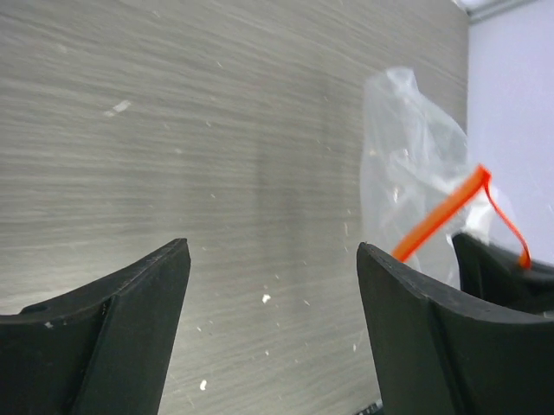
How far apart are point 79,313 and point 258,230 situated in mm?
304

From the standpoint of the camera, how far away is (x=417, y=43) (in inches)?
22.56

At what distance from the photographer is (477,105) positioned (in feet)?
2.38

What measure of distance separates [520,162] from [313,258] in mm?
527

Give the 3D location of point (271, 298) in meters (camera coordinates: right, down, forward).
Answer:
(-0.007, 0.102, 0.385)

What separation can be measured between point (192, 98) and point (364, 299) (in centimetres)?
26.2

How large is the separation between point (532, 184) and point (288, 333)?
580 mm

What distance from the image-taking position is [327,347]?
0.45m

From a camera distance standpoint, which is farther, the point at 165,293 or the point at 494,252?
the point at 494,252

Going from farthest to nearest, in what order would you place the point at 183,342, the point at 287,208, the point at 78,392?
the point at 287,208 > the point at 183,342 > the point at 78,392

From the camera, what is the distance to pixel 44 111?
24.9cm

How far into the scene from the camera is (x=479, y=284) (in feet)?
0.92

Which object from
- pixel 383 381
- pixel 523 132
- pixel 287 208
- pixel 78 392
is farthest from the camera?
pixel 523 132

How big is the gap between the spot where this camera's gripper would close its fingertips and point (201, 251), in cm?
19.6

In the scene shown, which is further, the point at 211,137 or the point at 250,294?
the point at 250,294

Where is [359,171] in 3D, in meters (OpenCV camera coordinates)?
(0.116, -0.053, 0.481)

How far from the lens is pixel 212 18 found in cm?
33.4

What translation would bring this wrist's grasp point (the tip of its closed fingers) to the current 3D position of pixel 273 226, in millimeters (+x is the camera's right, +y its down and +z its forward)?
(-3, 2, 236)

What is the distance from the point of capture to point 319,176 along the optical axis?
0.43 meters

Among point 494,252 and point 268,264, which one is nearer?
point 494,252

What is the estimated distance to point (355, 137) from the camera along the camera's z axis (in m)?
0.47

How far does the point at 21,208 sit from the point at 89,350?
0.23 m

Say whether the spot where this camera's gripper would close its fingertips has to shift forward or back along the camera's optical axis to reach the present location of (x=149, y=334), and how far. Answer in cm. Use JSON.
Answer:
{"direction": "back", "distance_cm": 4.6}

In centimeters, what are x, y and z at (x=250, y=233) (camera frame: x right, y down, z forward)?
(-2.9, 2.7, 36.7)

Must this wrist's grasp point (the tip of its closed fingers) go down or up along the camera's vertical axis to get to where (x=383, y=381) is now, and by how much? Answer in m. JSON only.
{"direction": "down", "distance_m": 0.041}

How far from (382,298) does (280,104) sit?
0.32 meters

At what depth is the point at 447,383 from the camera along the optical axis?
0.07 m
